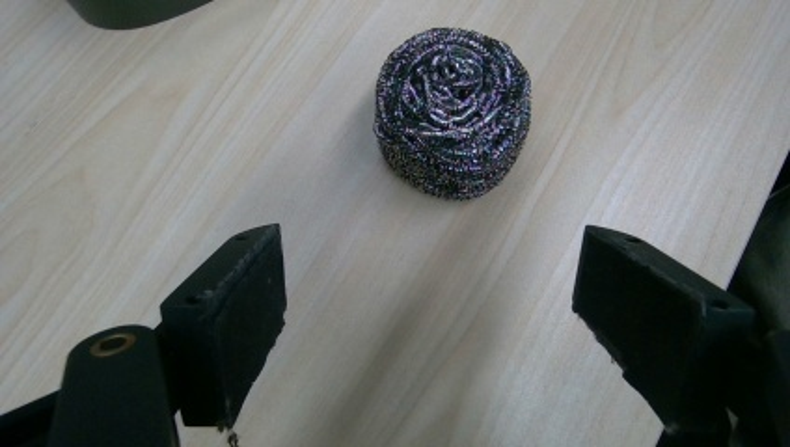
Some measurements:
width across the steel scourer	53 millimetres.
